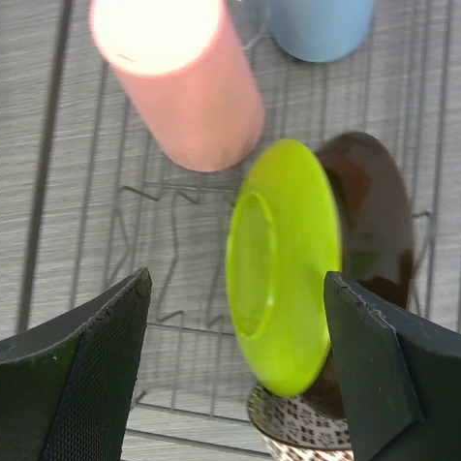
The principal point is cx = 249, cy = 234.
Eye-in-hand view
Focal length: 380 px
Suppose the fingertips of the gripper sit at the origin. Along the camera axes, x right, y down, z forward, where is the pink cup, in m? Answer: (-0.029, -0.097, 0.015)
